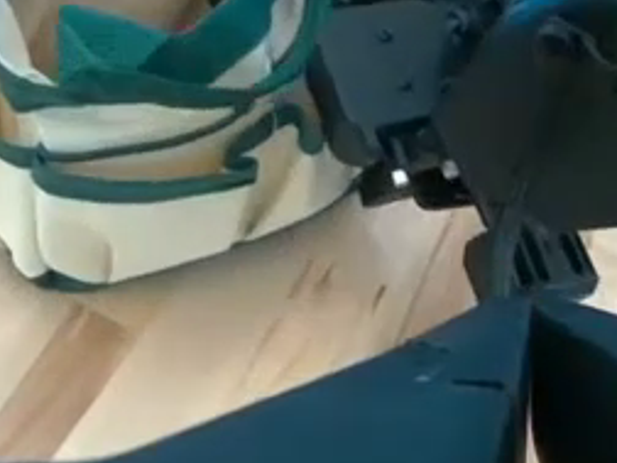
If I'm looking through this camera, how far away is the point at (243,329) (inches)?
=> 14.2 in
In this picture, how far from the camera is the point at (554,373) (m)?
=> 0.083 m
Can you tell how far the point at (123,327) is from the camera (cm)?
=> 35.1 cm
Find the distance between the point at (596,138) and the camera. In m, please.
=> 0.194 m
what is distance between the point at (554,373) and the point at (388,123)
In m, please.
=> 0.189 m
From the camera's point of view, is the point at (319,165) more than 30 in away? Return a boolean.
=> false
